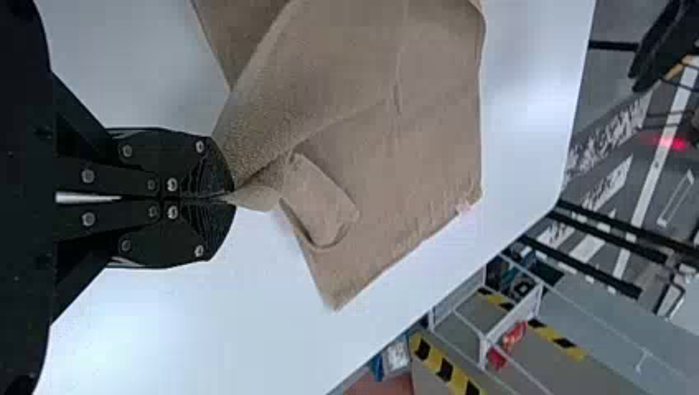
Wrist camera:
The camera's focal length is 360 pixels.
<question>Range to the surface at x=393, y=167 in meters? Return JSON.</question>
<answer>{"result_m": 0.469}</answer>
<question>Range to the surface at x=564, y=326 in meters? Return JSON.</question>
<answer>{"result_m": 2.227}</answer>
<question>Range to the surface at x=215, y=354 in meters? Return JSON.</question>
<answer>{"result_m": 0.416}</answer>
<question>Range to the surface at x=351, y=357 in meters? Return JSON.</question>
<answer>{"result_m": 0.585}</answer>
